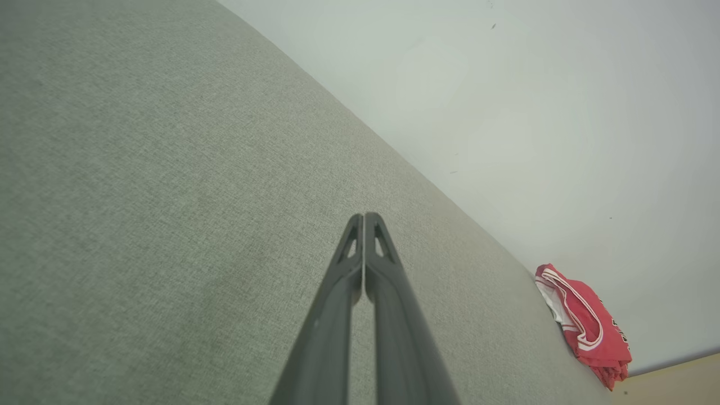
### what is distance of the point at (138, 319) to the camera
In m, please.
0.132

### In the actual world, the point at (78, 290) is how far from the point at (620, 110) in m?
0.818

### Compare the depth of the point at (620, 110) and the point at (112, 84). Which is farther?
point at (620, 110)

